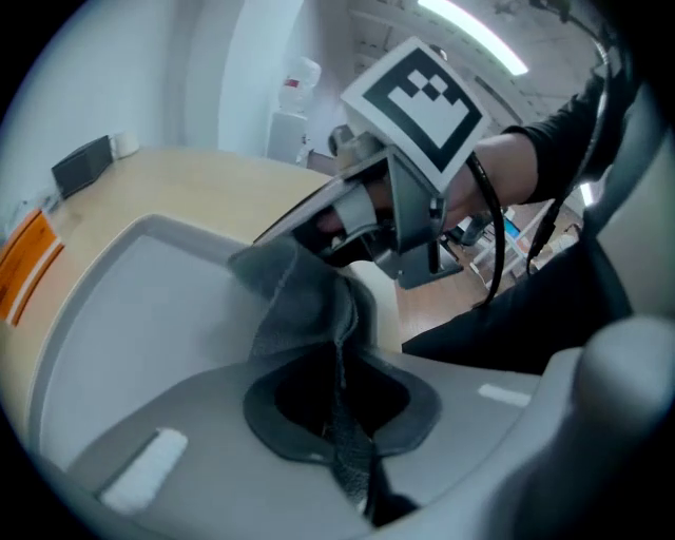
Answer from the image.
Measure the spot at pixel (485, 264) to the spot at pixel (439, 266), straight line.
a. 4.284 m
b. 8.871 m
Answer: a. 4.284 m
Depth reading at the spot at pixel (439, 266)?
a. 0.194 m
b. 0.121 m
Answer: b. 0.121 m
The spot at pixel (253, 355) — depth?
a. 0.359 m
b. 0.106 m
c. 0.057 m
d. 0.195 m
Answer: b. 0.106 m
